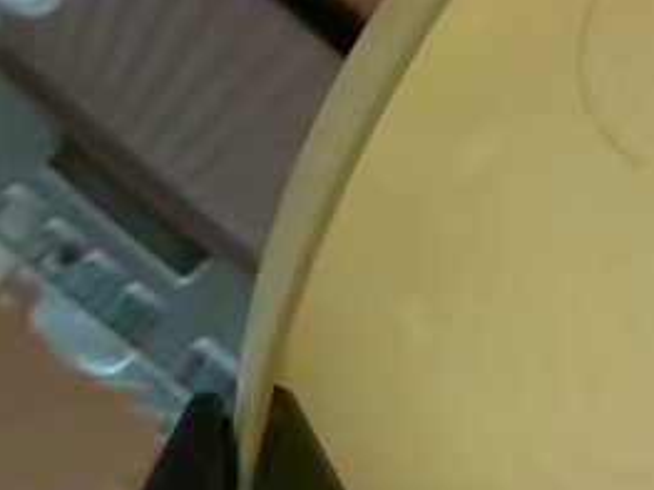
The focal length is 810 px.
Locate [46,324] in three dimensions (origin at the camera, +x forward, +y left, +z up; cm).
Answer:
(78.2, 27.8, -7.9)

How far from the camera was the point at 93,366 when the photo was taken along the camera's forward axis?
0.800 m

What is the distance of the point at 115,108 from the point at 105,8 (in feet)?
0.371

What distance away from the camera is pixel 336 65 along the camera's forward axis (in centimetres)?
34.2

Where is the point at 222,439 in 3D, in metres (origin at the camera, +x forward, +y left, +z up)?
(0.080, 0.010, -0.019)

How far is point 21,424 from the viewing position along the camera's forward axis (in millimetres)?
1120

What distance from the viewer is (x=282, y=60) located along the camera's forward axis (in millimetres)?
360

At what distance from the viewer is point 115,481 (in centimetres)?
116.6

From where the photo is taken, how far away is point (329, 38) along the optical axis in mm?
324

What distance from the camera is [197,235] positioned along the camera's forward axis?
632mm

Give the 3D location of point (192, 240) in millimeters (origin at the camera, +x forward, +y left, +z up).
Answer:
(647, 109, 4)

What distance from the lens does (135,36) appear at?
1.372 feet

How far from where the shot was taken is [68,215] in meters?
0.605
